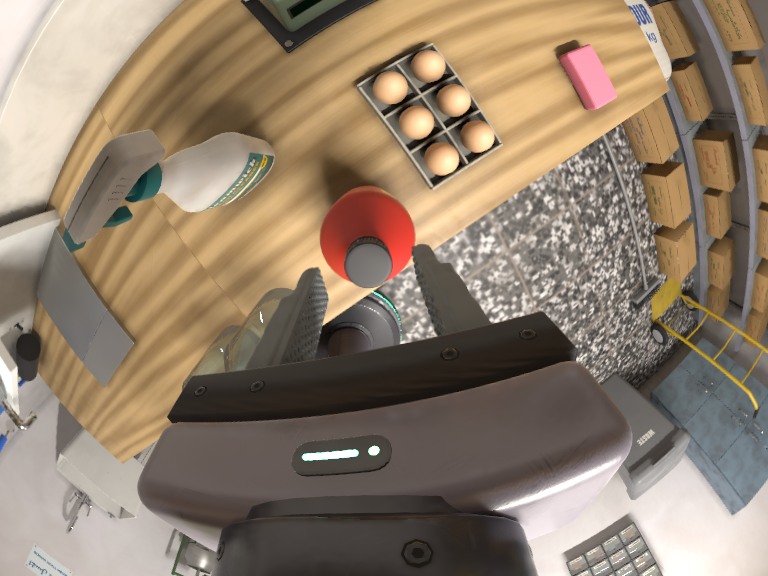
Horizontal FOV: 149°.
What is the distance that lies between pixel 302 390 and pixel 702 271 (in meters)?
2.812

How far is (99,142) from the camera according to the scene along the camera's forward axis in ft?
0.979

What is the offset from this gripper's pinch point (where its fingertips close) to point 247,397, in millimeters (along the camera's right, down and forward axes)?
(-26, 37, -118)

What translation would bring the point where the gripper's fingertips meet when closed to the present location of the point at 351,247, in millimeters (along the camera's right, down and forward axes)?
(-12, -18, 11)

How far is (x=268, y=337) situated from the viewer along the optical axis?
114 millimetres

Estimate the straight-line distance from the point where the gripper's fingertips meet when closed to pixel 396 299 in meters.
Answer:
1.205

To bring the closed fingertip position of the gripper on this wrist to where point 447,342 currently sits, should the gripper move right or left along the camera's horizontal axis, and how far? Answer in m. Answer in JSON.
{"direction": "right", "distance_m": 0.026}

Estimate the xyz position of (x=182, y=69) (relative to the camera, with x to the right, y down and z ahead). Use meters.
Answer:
(-0.302, -0.327, 0.282)

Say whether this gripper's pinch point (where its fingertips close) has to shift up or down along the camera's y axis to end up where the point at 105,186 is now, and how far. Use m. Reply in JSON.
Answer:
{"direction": "up", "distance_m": 0.050}

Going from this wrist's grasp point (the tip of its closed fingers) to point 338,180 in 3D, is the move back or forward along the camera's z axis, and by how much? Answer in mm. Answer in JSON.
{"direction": "forward", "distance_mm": 186}

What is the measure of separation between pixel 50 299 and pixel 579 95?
3.817 ft

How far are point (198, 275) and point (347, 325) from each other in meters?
0.740

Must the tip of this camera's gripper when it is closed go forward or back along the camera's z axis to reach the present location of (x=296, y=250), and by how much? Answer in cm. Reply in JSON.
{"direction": "forward", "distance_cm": 21.8}

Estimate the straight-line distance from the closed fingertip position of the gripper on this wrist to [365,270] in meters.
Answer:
0.014

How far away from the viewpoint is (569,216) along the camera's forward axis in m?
1.275

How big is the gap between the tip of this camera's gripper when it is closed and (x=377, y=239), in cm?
3.4

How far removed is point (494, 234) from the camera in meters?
1.294

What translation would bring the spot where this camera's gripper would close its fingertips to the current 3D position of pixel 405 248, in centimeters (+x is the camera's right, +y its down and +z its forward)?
(2.9, -2.6, 7.2)

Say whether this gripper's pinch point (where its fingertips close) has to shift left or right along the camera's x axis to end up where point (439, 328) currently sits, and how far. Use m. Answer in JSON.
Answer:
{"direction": "right", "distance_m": 0.031}

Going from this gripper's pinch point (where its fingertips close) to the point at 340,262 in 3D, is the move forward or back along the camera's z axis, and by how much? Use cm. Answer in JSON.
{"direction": "forward", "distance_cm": 6.4}
